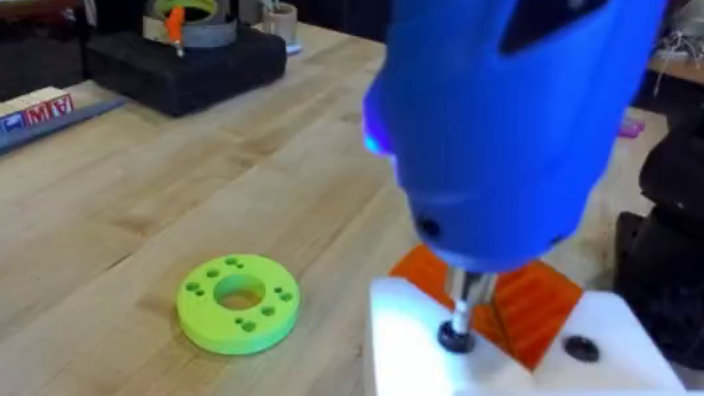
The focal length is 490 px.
**Question:** how wide the lime-green disc is?
[A] 3.4 inches [B] 1.8 inches
**Answer:** A

**Question:** Tell me how far into the scene the lime-green disc sits, measured from the camera.
[A] 27.3 inches [B] 8.0 inches [C] 14.8 inches [D] 50.2 inches
**Answer:** C

